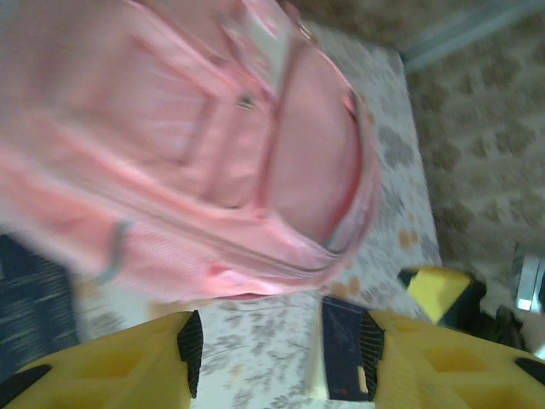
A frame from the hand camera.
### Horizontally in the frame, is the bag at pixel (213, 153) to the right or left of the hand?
left

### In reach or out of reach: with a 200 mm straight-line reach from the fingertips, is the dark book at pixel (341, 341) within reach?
No

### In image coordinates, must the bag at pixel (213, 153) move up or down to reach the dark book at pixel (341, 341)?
down

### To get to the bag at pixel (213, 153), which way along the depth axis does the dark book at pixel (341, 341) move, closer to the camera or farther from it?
closer

